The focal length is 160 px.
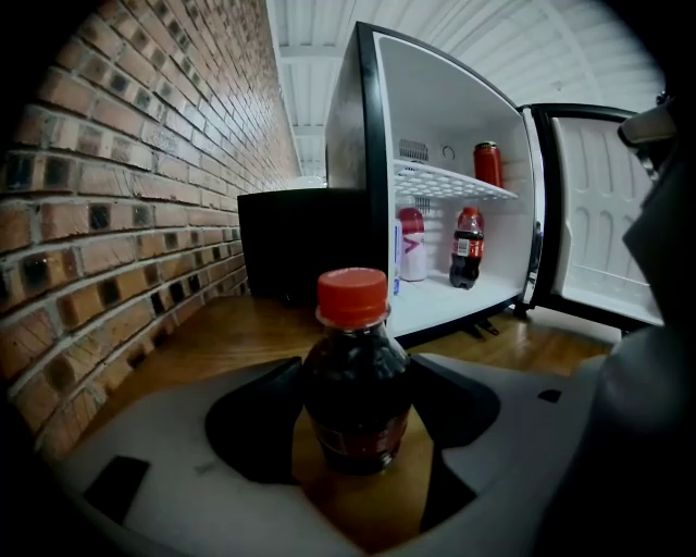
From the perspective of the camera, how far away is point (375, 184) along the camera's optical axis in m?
0.14

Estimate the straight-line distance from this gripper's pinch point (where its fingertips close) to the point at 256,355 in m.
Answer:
0.20

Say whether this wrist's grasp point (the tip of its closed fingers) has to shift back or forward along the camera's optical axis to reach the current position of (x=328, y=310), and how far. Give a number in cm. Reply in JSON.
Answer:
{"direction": "back", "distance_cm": 2.5}

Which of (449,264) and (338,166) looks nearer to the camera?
(338,166)

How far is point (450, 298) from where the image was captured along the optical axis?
266 mm

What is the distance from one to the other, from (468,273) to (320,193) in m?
0.45

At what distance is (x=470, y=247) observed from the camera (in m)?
0.26

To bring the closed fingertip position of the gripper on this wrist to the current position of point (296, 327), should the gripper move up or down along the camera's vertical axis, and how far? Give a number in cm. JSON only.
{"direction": "down", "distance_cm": 4.5}

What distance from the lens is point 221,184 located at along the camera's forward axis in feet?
1.51

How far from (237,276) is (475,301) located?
786 millimetres

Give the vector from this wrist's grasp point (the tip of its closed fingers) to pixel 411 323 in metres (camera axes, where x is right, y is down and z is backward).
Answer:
(0.075, 0.011, -0.103)

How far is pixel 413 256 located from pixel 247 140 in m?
0.98

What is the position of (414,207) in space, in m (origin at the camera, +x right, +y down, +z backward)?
(0.139, -0.152, -0.328)

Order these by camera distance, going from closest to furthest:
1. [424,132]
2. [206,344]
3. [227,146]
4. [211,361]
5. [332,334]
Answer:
[332,334]
[211,361]
[206,344]
[424,132]
[227,146]

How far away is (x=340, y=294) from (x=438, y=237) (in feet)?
1.39

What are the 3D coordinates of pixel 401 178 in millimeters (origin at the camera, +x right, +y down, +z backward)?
(80, -154, -229)

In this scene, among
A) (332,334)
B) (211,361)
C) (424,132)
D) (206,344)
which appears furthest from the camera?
(424,132)

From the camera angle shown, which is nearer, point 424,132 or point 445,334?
point 445,334

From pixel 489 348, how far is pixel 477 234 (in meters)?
0.20

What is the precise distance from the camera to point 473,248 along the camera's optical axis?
0.26m

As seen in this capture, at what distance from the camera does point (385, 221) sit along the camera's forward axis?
0.503ft

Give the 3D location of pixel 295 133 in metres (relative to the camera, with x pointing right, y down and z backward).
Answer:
(-0.945, -2.442, -2.176)

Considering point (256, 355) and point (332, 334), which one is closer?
point (332, 334)

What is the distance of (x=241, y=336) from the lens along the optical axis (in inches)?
10.29

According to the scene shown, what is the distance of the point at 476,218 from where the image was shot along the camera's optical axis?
0.26 m

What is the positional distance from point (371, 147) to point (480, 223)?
337 millimetres

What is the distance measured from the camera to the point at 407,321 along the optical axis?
0.22 m
